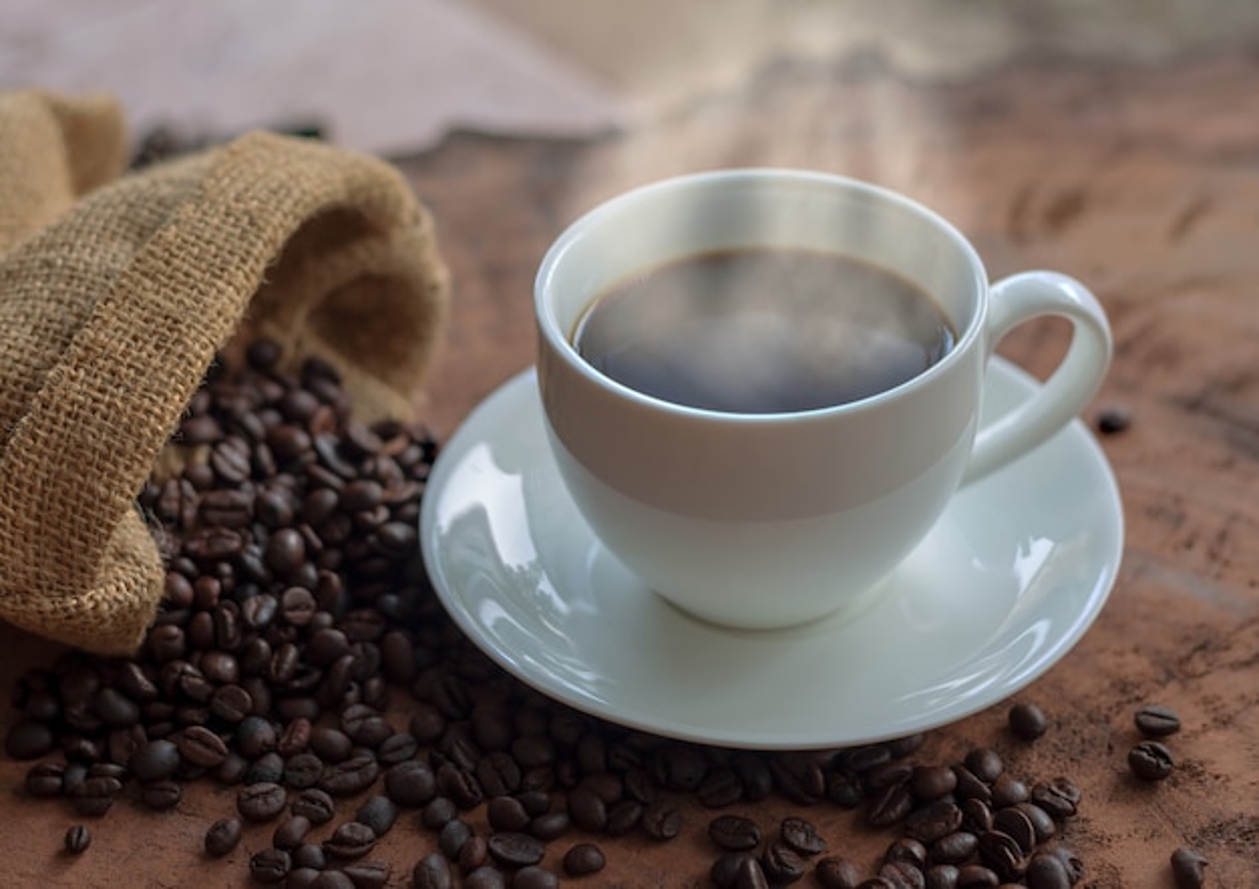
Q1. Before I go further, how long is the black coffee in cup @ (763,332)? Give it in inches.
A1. I make the black coffee in cup @ (763,332) about 3.1 in.

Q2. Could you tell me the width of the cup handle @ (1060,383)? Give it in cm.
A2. Around 2.4 cm across.

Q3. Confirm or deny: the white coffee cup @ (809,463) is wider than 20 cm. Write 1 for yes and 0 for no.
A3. 0

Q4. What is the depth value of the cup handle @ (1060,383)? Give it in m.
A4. Around 0.489 m.

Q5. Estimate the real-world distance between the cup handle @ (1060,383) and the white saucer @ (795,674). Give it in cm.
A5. It's about 8.1 cm.

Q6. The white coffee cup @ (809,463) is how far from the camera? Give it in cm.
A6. I'd say 44.6 cm.

